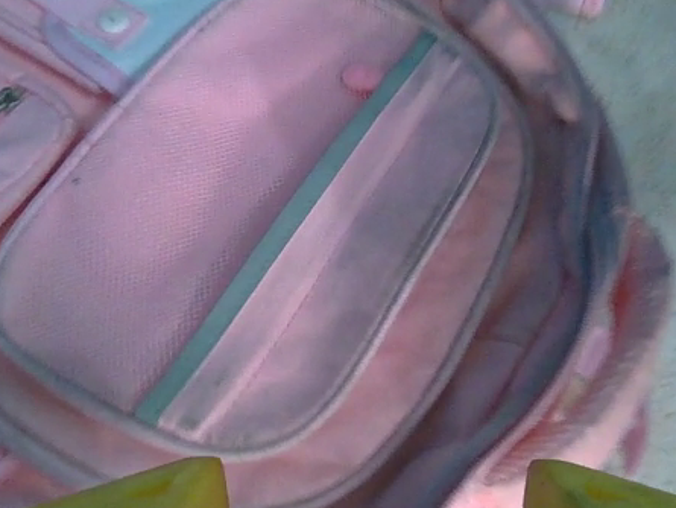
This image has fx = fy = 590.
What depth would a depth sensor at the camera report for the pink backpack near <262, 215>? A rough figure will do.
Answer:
Roughly 23 cm
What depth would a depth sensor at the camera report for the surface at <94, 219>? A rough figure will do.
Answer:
Roughly 23 cm
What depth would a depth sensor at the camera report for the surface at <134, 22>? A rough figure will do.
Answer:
Roughly 27 cm
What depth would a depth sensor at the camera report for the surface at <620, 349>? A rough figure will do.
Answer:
Roughly 22 cm
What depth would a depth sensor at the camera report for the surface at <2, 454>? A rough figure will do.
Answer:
Roughly 21 cm
